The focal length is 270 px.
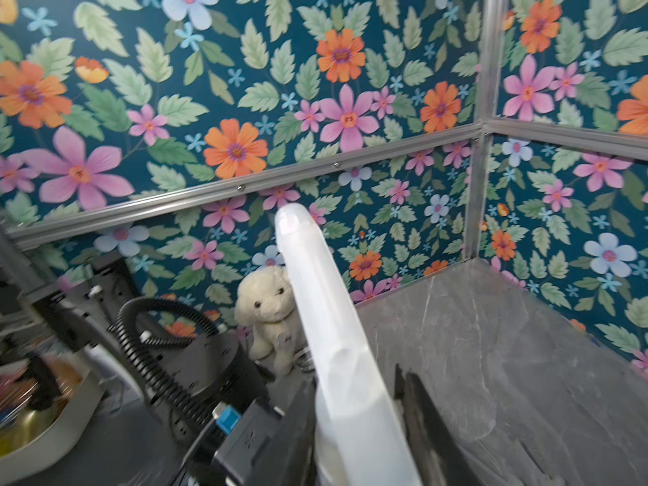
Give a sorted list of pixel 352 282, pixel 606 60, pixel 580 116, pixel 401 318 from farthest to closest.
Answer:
1. pixel 352 282
2. pixel 401 318
3. pixel 580 116
4. pixel 606 60

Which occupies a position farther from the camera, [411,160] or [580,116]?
[411,160]

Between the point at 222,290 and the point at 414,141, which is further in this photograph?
the point at 222,290

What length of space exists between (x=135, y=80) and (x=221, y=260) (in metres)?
0.350

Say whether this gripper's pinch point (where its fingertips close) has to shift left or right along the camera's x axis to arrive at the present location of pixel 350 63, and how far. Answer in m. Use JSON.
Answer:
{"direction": "right", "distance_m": 0.045}

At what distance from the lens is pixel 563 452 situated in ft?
1.311

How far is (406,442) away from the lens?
0.226 ft

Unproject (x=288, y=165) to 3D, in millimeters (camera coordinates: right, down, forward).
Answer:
(-73, -159, 599)

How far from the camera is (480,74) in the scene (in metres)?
0.625

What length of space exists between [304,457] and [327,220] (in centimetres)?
63.3

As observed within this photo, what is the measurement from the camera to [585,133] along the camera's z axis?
1.544 ft

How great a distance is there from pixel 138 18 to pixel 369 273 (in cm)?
69.0

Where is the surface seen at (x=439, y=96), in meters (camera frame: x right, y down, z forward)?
(0.283, -0.331, 0.629)

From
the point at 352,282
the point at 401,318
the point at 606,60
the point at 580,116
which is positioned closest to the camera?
the point at 606,60

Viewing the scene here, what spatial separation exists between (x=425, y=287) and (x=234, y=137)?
592mm

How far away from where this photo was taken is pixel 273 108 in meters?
0.546

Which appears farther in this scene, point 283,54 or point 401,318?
point 401,318

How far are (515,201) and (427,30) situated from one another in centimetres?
45.1

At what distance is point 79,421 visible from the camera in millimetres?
601

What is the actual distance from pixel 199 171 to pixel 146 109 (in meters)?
0.120

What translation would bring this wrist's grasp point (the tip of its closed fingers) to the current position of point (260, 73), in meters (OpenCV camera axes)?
(-0.126, -0.342, 0.419)

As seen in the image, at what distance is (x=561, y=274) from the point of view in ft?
1.971

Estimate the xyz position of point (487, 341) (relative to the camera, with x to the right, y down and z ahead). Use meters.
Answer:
(0.366, 0.205, 0.576)

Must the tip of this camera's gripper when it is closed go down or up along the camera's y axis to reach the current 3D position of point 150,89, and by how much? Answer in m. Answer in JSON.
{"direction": "up", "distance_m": 0.290}

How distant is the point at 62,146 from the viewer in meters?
0.494

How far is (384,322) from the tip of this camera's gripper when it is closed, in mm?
619

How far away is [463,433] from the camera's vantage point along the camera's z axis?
45.4cm
